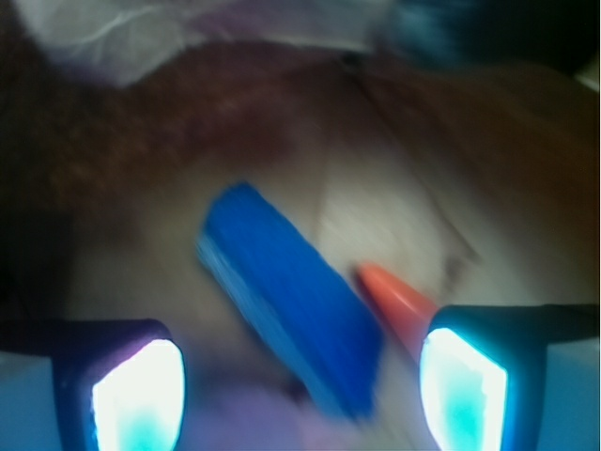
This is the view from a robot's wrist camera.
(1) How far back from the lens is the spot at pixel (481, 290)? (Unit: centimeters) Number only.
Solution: 11.1
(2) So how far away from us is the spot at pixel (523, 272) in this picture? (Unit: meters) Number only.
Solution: 0.112
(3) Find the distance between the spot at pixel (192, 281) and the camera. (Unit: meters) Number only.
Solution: 0.109
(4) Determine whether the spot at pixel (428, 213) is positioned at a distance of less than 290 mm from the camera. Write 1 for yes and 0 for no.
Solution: 1
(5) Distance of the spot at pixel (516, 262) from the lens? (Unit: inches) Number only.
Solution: 4.5
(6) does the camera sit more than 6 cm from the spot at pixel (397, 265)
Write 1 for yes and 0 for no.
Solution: 1
